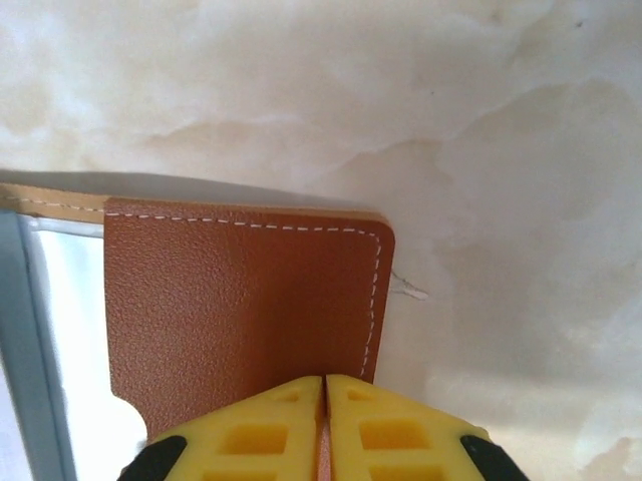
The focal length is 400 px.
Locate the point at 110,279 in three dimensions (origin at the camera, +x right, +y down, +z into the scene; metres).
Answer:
(-0.045, 0.007, 0.083)

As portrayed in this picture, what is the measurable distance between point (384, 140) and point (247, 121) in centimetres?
2.7

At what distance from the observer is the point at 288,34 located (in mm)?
72

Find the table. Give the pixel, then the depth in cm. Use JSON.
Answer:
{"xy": [451, 120], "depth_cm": 7.5}

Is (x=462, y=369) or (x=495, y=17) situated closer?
(x=495, y=17)

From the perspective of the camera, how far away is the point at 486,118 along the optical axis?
7.5 cm

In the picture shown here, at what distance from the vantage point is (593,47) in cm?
7.0

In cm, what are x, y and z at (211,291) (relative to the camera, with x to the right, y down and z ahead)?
(-2.3, 1.0, 8.3)

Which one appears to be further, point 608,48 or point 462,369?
point 462,369

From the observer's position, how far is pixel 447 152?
77mm

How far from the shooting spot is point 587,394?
0.303 feet

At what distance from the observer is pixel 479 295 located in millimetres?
86

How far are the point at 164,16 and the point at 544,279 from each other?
92mm

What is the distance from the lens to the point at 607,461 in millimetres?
98

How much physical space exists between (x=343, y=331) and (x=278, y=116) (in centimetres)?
4.6

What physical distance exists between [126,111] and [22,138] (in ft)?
0.08

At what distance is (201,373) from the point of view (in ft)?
0.29
